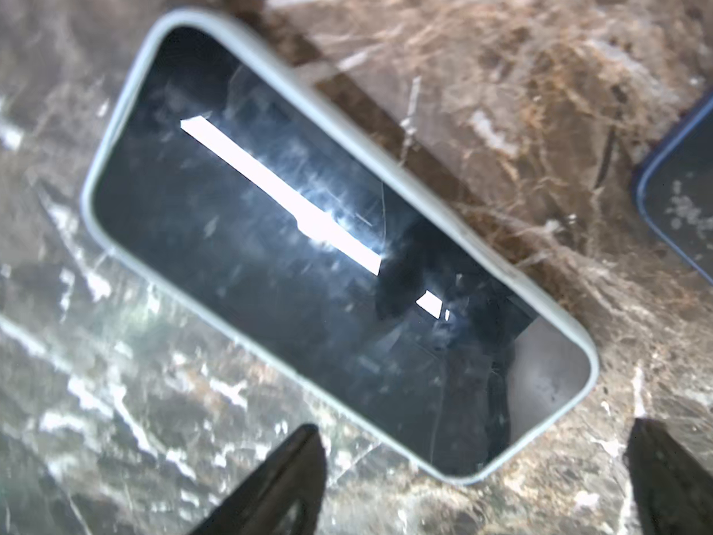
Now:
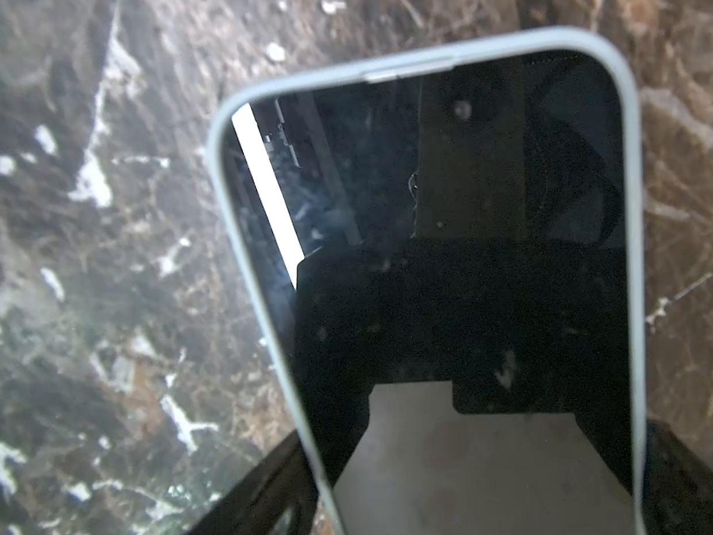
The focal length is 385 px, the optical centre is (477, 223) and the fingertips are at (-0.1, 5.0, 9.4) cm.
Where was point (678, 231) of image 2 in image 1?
[368, 69]
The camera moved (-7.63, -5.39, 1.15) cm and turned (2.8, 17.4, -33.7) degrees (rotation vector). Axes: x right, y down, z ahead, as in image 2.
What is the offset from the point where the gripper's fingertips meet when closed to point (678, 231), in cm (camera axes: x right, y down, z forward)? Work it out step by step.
In image 1: (368, 69)
Lens distortion: small
With the camera's turn undone = (368, 69) rotated by (-2.8, -17.4, 33.7) degrees = (351, 4)
Disparity in x = 351 - 678 = -327 px
Pixels from centre = 351 - 477 = -126 px
Depth = (focal length * move right - pixels from centre * move ahead) / disparity = (385 * (-7.63) - (-126) * 1.15) / (-327) = (-2937.55 - (-144.9)) / (-327) = -2792.65 / (-327) = 8.5 cm
Right of the camera = (x - centre x) * depth / focal length = (678 - 477) * 8.5 / 385 = 4.4 cm
Down from the camera = (y - centre y) * depth / focal length = (231 - 223) * 8.5 / 385 = 0.2 cm
From the fingertips = (right, down, depth) - fingertips = (4.4, 0.2, 8.5) - (-0.1, 5.0, 9.4) = (4.5, -4.8, -0.9) cm
Would the fingertips close on that exact spot? no
